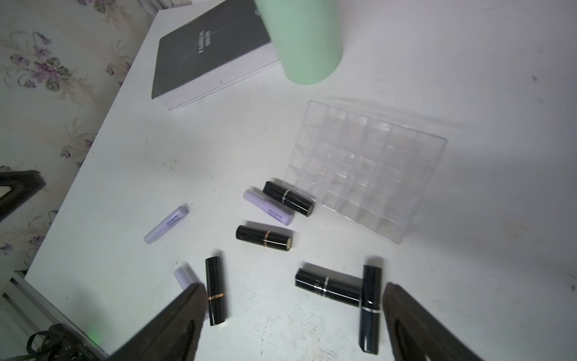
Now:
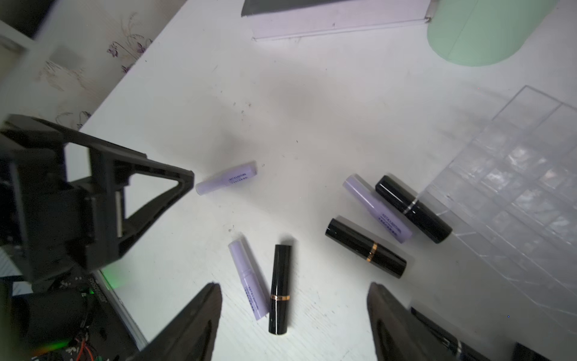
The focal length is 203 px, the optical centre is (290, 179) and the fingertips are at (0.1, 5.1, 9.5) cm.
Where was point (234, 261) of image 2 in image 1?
[179, 284]
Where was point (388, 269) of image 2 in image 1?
[279, 247]
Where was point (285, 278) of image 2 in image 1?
[215, 281]
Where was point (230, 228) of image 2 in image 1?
[176, 260]
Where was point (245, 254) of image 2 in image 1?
[188, 276]
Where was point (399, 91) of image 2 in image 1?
[272, 116]
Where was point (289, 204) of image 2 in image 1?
[213, 226]
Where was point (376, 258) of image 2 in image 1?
[269, 243]
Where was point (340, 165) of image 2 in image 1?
[241, 183]
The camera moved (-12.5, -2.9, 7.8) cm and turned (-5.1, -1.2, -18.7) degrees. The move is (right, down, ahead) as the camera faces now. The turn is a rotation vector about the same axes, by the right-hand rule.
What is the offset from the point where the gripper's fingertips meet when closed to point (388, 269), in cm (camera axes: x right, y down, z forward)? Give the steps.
In image 1: (279, 247)
Lens distortion: small
Without the rotation = (279, 247) rotated by (5.1, 1.2, 18.7) degrees = (266, 221)
Shift in x = 266 - 388 = -122 px
Pixels from centre = 266 - 290 = -24 px
Depth = (focal length × move right - pixels from centre × move ahead) / shift = (203 × (-12.5) - (-24) × 7.8) / (-122) = (-2537.5 - (-187.2)) / (-122) = -2350.3 / (-122) = 19.3 cm
Right of the camera ≈ 9.3 cm
Down from the camera ≈ 8.0 cm
Offset = (right, down, depth) - fingertips = (9.3, 8.0, 19.3) - (0.1, 5.1, 9.5) = (9.2, 2.9, 9.8) cm
Would the fingertips close on that exact spot? no
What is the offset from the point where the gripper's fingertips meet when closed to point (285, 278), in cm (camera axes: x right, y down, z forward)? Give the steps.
In image 1: (215, 281)
Lens distortion: small
Without the rotation = (215, 281) rotated by (5.1, 1.2, 18.7) degrees = (198, 232)
Shift in x = 198 - 285 = -87 px
Pixels from centre = 198 - 290 = -92 px
Depth = (focal length × move right - pixels from centre × move ahead) / shift = (203 × (-12.5) - (-92) × 7.8) / (-87) = (-2537.5 - (-717.6)) / (-87) = -1819.9 / (-87) = 20.9 cm
Right of the camera ≈ -0.6 cm
Down from the camera ≈ 9.5 cm
Offset = (right, down, depth) - fingertips = (-0.6, 9.5, 20.9) - (0.1, 5.1, 9.5) = (-0.7, 4.4, 11.4) cm
Would the fingertips close on that exact spot? no
